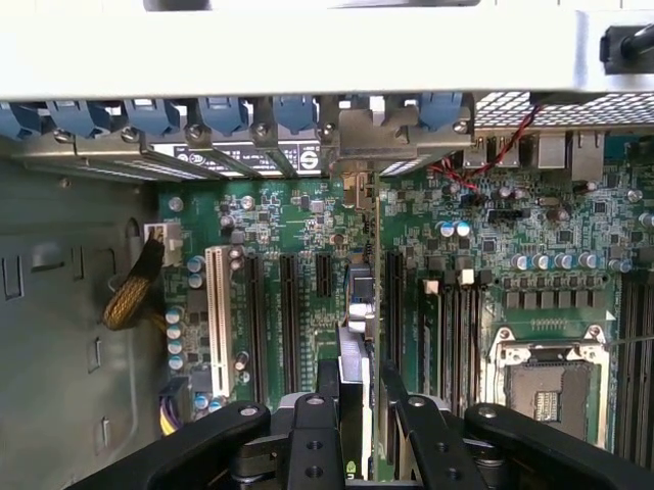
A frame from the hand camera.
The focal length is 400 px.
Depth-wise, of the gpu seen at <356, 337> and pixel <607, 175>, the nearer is the gpu seen at <356, 337>.
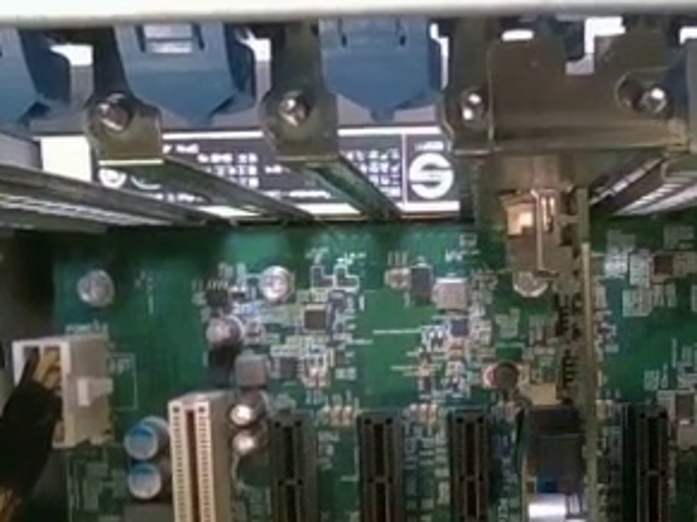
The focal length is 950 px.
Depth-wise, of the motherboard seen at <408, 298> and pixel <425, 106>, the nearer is pixel <425, 106>.
